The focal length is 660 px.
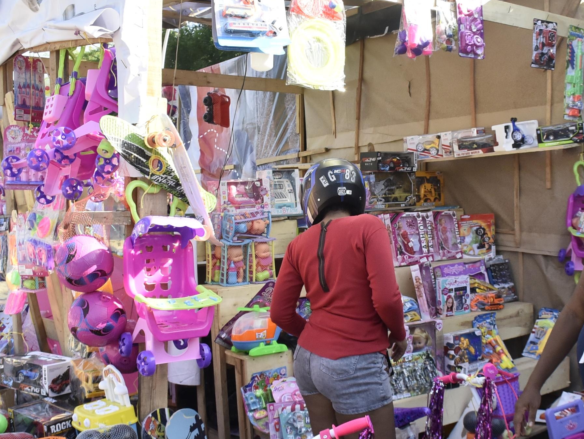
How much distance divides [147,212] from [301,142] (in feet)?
15.3

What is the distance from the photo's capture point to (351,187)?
2915 mm

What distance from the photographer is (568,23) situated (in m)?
4.76

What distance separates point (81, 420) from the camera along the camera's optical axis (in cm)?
328

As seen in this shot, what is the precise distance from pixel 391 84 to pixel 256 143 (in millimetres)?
2701

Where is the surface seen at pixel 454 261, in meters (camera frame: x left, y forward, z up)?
(-1.31, 5.18, -0.34)

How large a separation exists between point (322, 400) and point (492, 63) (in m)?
3.85

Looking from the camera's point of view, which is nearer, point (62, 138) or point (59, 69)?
point (62, 138)

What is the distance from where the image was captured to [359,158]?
5956mm

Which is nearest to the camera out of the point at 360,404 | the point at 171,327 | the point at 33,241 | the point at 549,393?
the point at 360,404

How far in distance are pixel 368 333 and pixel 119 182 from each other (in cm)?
169

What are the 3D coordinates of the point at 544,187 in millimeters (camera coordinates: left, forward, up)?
(-2100, 5334, 266)

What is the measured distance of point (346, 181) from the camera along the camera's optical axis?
9.54 ft

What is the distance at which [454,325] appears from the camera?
4732mm

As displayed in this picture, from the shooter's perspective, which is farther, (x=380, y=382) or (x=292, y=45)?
(x=292, y=45)

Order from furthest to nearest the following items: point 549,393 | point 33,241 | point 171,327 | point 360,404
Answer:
point 549,393 → point 33,241 → point 171,327 → point 360,404

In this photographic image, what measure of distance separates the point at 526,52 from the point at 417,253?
1920 millimetres

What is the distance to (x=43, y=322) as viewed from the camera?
5.03m

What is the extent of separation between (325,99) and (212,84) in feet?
5.52

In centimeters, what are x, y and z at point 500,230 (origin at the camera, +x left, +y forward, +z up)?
(-187, 576, -9)

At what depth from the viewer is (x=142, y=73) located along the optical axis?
335cm

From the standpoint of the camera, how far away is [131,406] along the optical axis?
335 cm

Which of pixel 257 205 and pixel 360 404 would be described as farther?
pixel 257 205
